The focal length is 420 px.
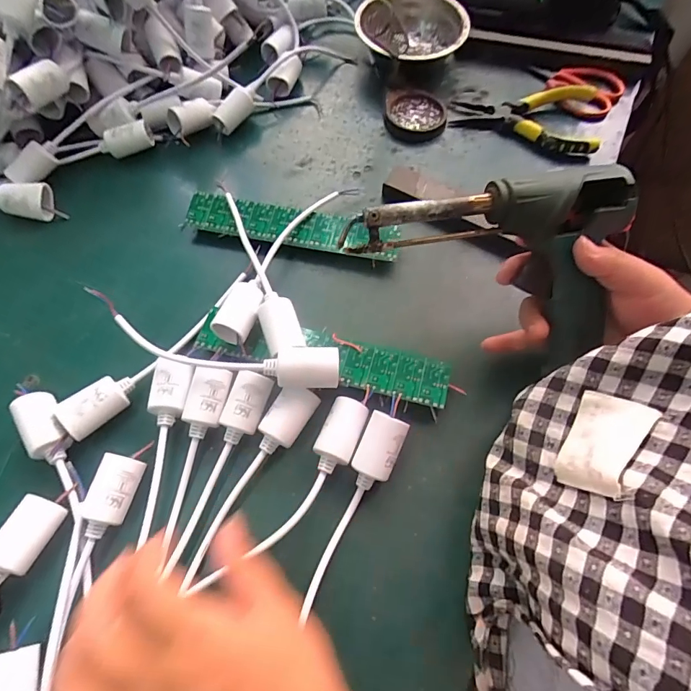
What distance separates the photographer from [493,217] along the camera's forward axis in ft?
0.905

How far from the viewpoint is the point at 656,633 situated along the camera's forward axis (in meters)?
0.163

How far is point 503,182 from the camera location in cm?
27.0

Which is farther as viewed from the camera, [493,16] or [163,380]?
[493,16]

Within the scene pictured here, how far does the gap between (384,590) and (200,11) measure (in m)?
0.547

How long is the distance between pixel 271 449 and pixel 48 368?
0.694 feet

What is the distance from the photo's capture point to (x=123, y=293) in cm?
39.6

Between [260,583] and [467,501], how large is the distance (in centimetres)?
15.7

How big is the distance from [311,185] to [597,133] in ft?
0.998

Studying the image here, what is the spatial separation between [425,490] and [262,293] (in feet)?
0.647

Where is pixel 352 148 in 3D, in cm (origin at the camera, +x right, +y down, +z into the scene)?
(0.7, -21.1, 45.3)

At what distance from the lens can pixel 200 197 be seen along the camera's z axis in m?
0.412

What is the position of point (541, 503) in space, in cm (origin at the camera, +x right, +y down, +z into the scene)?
(10.8, 8.7, 23.4)

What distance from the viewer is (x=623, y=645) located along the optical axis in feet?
0.555

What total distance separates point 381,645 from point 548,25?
613 millimetres

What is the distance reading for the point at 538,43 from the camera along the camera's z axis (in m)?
0.454

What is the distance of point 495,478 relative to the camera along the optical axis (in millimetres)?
266

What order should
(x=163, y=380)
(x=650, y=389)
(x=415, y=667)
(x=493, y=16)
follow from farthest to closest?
(x=493, y=16) → (x=163, y=380) → (x=415, y=667) → (x=650, y=389)

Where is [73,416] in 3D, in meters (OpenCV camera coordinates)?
(-0.199, 0.052, 0.311)

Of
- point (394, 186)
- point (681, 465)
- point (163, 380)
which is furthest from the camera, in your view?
point (394, 186)

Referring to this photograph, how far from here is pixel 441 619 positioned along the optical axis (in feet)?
0.909

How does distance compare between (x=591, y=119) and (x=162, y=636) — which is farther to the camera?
(x=591, y=119)

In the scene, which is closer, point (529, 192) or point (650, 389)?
point (650, 389)
